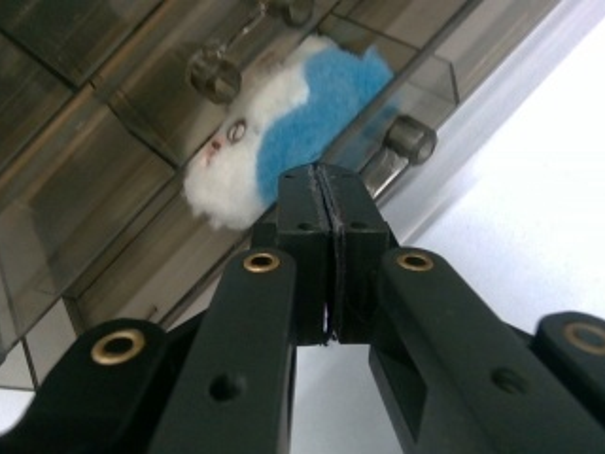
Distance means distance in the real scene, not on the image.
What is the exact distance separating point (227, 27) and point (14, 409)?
0.538 ft

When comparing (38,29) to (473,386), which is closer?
(473,386)

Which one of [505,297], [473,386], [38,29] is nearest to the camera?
[473,386]

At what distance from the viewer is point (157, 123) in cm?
10.2

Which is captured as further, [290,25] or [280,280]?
[290,25]

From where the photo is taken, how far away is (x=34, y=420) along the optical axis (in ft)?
0.158

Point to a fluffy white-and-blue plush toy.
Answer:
[290, 142]

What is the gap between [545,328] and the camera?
62 mm

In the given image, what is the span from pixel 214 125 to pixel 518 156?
0.085 meters

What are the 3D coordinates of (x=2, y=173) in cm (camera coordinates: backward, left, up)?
(-8.8, 6.6, 1.2)

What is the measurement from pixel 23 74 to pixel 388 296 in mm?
83

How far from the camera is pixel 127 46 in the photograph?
0.088 meters

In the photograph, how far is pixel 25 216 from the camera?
97 millimetres

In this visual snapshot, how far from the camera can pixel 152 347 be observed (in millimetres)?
59

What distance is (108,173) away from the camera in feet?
0.338

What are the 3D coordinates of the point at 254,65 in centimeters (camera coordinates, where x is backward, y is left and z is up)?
(-10.8, 1.3, 4.3)

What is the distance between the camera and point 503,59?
0.130 metres

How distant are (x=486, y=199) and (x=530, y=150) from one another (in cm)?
1.8
